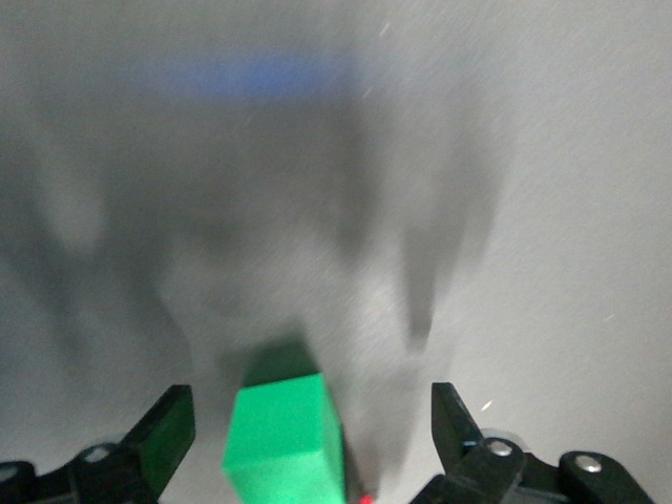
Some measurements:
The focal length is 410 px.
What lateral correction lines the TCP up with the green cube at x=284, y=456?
0.7 centimetres left.
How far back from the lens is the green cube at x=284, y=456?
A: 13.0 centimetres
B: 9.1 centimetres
A
